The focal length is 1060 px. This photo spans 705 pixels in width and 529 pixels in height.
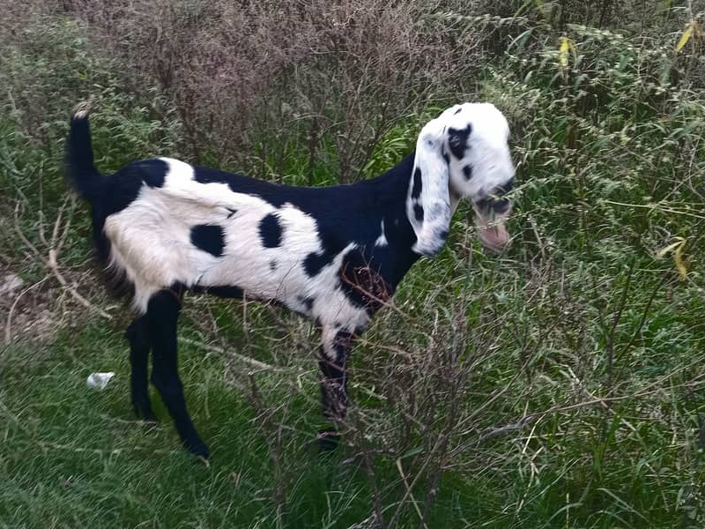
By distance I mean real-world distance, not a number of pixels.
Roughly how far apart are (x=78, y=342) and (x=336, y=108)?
5.49 feet

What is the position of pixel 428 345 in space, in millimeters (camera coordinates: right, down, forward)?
(217, 230, 3034)

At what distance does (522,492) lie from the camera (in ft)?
11.3

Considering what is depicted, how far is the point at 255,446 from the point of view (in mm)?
3608

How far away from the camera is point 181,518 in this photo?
3.28 metres

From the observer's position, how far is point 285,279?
334 centimetres

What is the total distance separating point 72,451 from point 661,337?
229 cm

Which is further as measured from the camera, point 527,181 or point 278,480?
point 527,181

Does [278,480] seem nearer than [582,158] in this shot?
Yes

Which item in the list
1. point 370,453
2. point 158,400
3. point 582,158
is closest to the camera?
point 370,453

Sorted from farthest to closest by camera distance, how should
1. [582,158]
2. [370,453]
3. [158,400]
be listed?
[582,158] → [158,400] → [370,453]

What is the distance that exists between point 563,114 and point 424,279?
4.41ft

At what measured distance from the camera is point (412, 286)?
4.52m

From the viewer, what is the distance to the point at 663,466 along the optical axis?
3.52 m

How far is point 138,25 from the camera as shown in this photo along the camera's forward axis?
16.9 ft

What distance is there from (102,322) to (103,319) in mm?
13

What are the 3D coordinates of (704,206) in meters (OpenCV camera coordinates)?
(1.49, -0.24, 4.54)

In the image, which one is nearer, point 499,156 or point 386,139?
point 499,156

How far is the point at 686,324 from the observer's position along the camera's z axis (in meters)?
4.32

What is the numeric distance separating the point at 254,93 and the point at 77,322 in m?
1.35

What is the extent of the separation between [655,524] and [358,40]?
2.54 metres

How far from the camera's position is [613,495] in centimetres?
339

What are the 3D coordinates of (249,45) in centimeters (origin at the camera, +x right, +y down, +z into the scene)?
(-48, -102, 489)
